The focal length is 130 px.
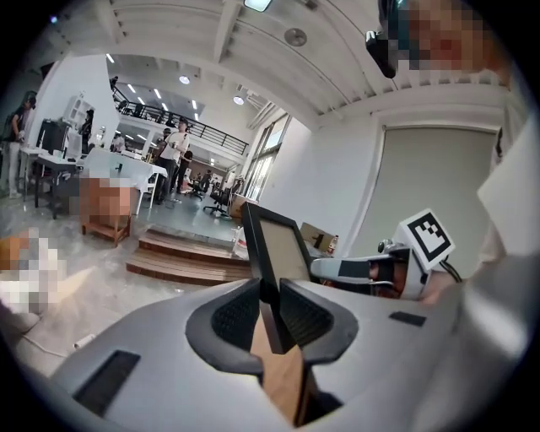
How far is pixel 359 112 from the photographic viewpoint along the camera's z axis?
4.225 ft

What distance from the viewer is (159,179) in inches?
79.73

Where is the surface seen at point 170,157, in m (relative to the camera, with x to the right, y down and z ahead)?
(-2.009, -1.191, 2.068)

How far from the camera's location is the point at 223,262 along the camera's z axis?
161.6cm

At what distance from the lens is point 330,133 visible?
1.77 meters

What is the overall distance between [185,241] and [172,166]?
173.7 cm

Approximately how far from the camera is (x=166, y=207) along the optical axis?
218.7 cm

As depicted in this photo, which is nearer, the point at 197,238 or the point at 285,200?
the point at 197,238

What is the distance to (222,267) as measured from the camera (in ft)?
5.11

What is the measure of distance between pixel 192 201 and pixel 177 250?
9.280ft

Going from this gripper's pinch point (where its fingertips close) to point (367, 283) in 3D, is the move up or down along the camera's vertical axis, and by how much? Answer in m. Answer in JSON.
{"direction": "down", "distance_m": 0.023}

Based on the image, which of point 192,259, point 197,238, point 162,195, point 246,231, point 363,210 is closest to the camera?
point 246,231

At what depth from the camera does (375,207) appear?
1.21 meters

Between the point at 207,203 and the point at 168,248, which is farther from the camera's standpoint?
the point at 207,203

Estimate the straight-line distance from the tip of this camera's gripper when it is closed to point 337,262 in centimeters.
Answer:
8.6

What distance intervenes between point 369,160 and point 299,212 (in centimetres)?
119.9

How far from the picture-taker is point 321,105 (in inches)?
66.05

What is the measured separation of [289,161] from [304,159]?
18.46 inches

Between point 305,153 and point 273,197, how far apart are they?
112.4cm

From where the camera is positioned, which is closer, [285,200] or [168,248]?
[168,248]

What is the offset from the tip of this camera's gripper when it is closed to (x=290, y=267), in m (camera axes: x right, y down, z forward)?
(0.015, 0.003, 0.024)

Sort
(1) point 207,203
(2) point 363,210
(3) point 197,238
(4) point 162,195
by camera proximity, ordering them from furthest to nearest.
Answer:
(1) point 207,203 > (4) point 162,195 > (3) point 197,238 > (2) point 363,210

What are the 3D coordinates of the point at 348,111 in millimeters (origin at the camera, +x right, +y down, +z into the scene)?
(1174, -1553, 1398)

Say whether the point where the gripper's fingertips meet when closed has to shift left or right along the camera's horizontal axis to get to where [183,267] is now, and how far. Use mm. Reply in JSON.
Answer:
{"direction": "left", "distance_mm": 981}

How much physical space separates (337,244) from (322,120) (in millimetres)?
2117

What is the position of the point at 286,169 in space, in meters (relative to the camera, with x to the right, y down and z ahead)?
(0.358, -1.018, 2.659)

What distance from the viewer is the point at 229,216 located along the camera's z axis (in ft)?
11.20
